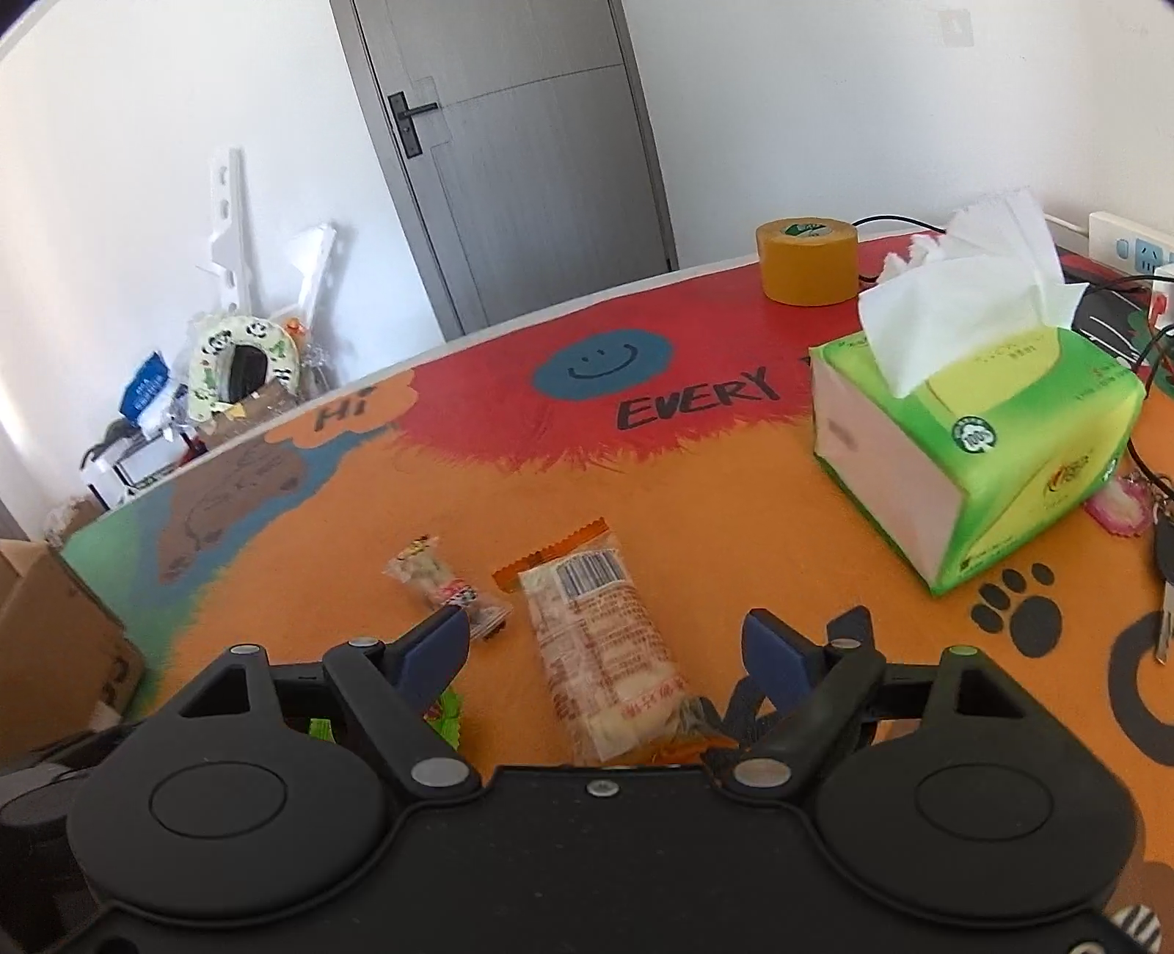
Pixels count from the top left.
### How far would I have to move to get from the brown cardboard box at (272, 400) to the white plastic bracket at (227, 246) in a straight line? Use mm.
536 mm

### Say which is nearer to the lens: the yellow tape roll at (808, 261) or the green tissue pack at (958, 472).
the green tissue pack

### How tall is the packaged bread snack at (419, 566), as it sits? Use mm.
20 mm

